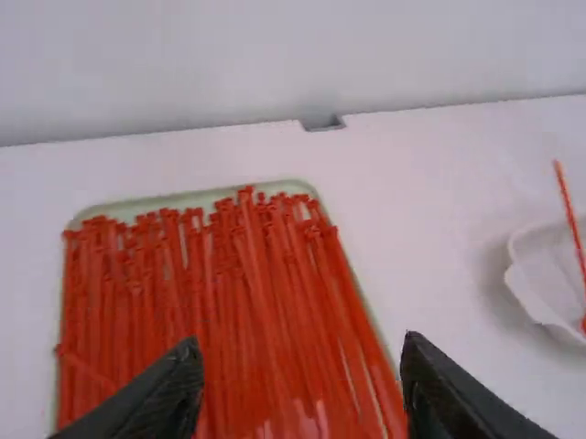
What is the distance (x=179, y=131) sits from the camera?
49.3cm

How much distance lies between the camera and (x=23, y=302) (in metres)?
0.305

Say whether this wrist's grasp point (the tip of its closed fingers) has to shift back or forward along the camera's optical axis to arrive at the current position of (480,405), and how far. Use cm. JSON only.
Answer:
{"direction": "back", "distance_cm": 3.6}

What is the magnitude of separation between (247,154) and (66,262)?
0.237m

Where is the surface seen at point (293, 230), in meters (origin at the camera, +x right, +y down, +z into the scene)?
(-0.008, 0.008, 0.378)

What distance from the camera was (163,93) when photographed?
0.448m

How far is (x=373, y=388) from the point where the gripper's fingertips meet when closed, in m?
0.237

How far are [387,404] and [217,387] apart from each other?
13.8 centimetres

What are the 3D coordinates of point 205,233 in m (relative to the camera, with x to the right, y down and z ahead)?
(-0.097, 0.011, 0.366)

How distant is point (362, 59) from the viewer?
1.642 feet

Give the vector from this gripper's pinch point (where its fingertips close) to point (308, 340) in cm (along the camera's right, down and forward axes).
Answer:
(0.6, 6.8, 21.7)

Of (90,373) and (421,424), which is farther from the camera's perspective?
(90,373)

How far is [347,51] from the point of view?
0.484m

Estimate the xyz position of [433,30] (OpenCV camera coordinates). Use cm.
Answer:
(18.7, -27.2, 50.0)

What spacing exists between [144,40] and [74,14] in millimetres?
66

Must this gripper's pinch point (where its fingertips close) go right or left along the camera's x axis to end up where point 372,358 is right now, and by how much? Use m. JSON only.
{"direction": "right", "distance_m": 0.062}

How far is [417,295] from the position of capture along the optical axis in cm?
36.3

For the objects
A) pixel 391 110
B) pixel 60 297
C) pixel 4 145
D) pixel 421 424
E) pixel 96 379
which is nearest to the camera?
pixel 421 424

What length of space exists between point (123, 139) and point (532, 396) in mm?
520

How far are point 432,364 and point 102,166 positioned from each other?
0.440 meters

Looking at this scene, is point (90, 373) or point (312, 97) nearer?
point (90, 373)

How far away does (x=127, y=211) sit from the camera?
0.376 metres

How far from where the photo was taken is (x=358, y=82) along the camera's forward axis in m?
0.529

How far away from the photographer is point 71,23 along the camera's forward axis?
36.4 cm

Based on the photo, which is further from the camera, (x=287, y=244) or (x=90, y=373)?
(x=287, y=244)

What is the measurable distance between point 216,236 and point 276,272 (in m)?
0.074

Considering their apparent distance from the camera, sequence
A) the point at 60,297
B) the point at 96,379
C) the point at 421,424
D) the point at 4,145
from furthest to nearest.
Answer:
the point at 4,145, the point at 60,297, the point at 96,379, the point at 421,424
